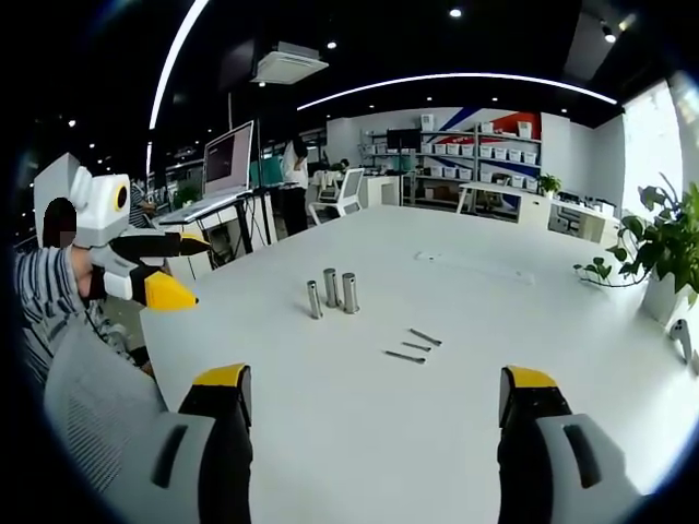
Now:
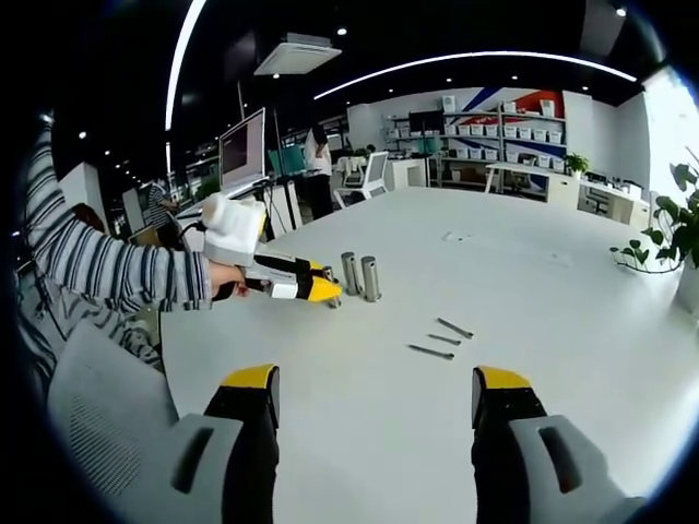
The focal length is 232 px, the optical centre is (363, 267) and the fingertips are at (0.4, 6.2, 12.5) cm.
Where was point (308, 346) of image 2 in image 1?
[292, 351]
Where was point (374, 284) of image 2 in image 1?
[353, 298]
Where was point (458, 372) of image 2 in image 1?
[430, 375]
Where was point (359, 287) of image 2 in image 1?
[339, 300]
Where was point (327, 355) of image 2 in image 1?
[310, 359]
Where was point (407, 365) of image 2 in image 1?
[382, 369]
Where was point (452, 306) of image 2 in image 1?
[423, 318]
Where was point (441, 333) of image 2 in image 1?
[413, 341]
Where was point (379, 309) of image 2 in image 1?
[357, 320]
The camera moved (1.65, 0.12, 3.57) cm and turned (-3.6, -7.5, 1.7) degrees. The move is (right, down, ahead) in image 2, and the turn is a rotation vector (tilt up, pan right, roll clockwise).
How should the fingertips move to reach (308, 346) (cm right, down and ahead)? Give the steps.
Match in image 1: (292, 351)
Lens distortion: too large to triangulate
Depth by eye ≈ 26.6 cm
Right of the camera ≈ -6.7 cm
Down from the camera ≈ 9.7 cm
Offset = (right, down, depth) − fingertips = (-6.7, 9.7, 26.6) − (0.4, 6.2, 12.5) = (-7.1, 3.5, 14.1) cm
Would the fingertips close on that exact spot? no
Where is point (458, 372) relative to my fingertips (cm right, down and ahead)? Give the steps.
Match in image 1: (430, 375)
Lens distortion: too large to triangulate
Depth by eye ≈ 20.4 cm
Right of the camera ≈ 9.6 cm
Down from the camera ≈ 10.7 cm
Offset = (right, down, depth) − fingertips = (9.6, 10.7, 20.4) − (0.4, 6.2, 12.5) = (9.2, 4.5, 7.9) cm
Would the fingertips close on that exact spot? no
